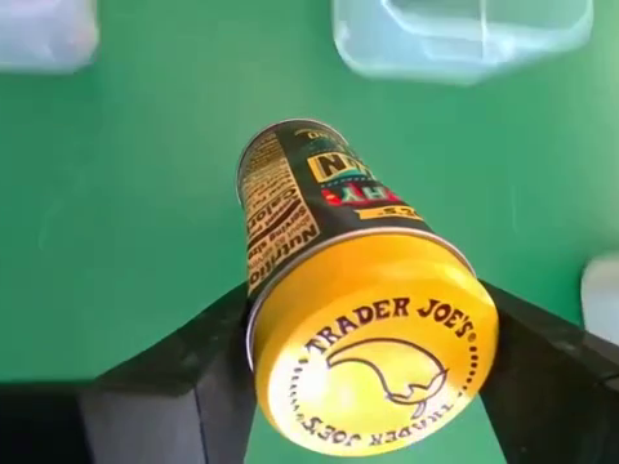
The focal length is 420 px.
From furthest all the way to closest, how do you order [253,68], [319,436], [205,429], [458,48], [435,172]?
[435,172] → [253,68] → [458,48] → [319,436] → [205,429]

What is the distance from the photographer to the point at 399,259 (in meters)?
0.076

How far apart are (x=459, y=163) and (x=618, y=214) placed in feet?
0.518

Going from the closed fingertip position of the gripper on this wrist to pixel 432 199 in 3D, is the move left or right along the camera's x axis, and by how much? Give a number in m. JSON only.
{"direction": "right", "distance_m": 0.077}

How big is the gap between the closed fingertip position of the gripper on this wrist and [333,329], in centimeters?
3.5

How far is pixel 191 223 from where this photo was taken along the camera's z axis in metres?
0.265

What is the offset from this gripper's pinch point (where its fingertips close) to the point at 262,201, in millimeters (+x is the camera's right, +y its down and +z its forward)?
(-26, -27, 8)

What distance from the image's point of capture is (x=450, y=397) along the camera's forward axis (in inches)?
3.43

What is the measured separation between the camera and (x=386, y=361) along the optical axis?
8.0cm

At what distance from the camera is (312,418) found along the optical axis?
8.3 centimetres

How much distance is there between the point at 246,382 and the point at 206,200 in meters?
0.199

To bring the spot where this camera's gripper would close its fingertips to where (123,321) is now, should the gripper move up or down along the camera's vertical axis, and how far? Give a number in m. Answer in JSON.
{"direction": "down", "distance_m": 0.036}

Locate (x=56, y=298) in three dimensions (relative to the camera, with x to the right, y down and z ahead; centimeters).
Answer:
(-14.7, 3.9, 24.5)

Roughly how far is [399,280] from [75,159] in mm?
240

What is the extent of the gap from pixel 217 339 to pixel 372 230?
0.035 metres

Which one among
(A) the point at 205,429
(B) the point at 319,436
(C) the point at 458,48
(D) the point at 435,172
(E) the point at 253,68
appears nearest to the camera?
(A) the point at 205,429

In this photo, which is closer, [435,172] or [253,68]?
[253,68]

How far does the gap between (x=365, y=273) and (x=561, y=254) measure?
1.057ft

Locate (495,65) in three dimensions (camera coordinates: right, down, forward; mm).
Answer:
(123, -110, 271)

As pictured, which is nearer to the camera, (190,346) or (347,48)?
(190,346)

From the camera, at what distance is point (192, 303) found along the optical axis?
263 millimetres

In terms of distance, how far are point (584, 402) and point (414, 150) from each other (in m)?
0.260

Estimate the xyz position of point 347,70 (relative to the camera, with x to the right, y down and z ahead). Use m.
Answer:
(0.027, -0.114, 0.292)

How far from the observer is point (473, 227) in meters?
0.313

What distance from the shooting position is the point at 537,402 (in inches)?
2.79

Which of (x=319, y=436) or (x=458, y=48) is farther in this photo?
(x=458, y=48)

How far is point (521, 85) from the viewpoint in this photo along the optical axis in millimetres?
327
